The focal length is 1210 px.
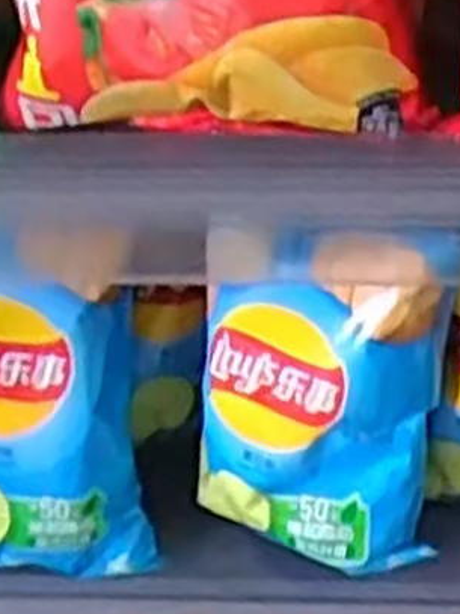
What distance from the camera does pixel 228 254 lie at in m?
0.500

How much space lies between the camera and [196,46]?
378mm

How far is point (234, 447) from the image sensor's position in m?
0.525

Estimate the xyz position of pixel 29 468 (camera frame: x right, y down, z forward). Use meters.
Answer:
(-0.085, 0.069, 0.535)

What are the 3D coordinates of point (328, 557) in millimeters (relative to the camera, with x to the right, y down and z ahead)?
(43, 109, 531)

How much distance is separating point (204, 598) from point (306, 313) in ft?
0.519

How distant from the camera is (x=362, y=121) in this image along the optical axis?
401 millimetres

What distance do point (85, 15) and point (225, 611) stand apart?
302 millimetres

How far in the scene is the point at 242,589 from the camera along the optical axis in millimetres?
562

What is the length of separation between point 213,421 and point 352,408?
0.214 feet

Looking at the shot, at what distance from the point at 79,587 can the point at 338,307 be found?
7.52 inches

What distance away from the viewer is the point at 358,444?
20.22 inches

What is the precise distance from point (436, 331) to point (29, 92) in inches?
7.64

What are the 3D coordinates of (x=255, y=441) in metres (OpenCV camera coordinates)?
(0.011, 0.057, 0.518)

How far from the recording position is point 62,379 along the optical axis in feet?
1.701

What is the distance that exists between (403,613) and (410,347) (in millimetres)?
140

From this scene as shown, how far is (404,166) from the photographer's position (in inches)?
16.28

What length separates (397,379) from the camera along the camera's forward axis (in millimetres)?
494
